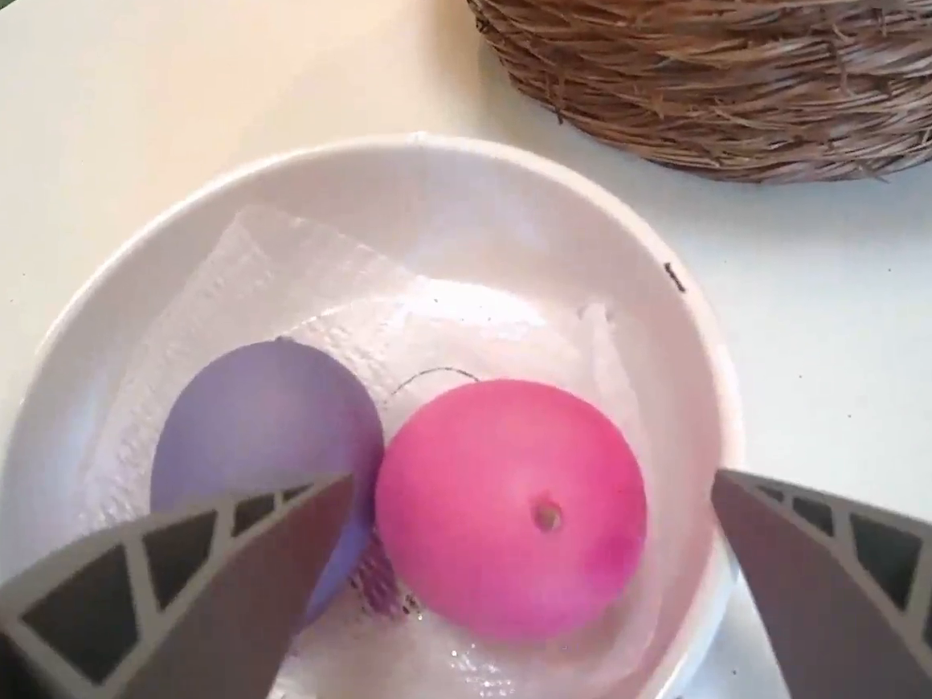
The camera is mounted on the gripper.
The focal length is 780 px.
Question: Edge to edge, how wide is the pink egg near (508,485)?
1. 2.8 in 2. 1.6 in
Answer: 2

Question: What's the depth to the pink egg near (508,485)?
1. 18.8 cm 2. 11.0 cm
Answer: 2

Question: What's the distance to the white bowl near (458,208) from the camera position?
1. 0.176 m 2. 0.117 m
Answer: 1

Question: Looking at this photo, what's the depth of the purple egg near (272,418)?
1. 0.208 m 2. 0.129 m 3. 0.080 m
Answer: 2

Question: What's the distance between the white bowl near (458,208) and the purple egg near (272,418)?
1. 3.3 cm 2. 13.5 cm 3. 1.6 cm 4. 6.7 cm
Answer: 4

